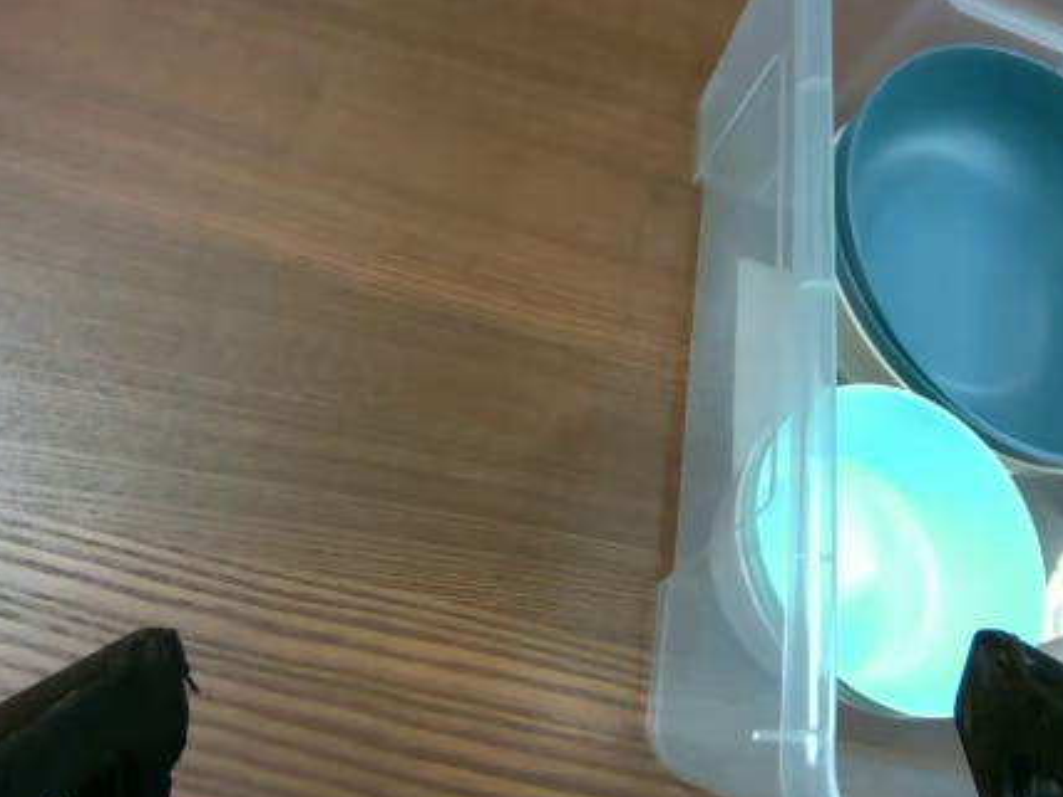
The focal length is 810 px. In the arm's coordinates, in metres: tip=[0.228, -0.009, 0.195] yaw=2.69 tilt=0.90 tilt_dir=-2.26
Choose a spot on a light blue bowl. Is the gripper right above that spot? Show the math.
Light blue bowl: pixel (937, 554)
Where the gripper would land: (396, 711)
Offset right in the picture ≈ 0.210 m
Offset up in the picture ≈ 0.063 m
Picture right, in the arm's axes = (cos(yaw), sin(yaw)) = (cos(2.69), sin(2.69)) = (-0.900, 0.436)
Picture up, in the arm's axes = (-sin(yaw), cos(yaw)) = (-0.436, -0.900)
Move = offset right * picture right + offset up * picture up = 0.210 * (-0.900, 0.436) + 0.063 * (-0.436, -0.900) = (-0.216, 0.035) m
Target = tip + move = (0.228, -0.009) + (-0.216, 0.035) = (0.012, 0.026) m
Distance to move = sqrt((-0.216)^2 + 0.035^2) = 0.219 m
Lined up (within 0.02 m)? 0.219 >= 0.02, so no
